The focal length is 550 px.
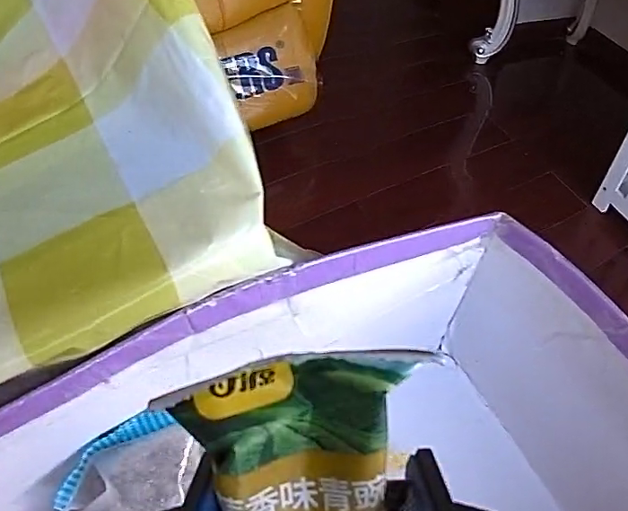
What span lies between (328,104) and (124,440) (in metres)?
1.138

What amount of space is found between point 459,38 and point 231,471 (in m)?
1.663

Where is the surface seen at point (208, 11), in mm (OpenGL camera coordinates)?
(-181, 429, -887)

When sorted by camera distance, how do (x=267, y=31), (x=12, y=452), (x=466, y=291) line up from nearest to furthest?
(x=12, y=452), (x=466, y=291), (x=267, y=31)

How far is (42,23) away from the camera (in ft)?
0.838

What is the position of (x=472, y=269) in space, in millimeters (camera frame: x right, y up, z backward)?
(76, -6, -260)

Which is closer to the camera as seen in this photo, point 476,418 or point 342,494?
point 342,494

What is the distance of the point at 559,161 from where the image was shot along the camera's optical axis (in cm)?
119.0

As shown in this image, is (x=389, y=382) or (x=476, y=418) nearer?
(x=389, y=382)

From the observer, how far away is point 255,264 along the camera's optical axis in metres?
0.198

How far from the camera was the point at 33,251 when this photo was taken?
0.183 m

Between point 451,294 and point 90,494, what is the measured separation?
19.7cm

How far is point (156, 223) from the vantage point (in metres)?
0.192

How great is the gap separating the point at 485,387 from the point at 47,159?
25.4 cm

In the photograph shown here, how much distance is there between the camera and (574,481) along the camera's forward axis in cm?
24.7

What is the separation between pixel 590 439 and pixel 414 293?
0.113m

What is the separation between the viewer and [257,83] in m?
0.993

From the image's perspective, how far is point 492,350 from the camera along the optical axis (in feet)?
0.918

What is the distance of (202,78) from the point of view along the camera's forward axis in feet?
0.671

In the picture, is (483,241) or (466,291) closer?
(483,241)

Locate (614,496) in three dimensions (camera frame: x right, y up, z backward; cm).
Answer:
(14.8, -11.3, -22.2)

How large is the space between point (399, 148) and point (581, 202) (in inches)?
16.41

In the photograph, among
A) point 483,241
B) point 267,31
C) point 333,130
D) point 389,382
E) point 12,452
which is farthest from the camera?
point 333,130
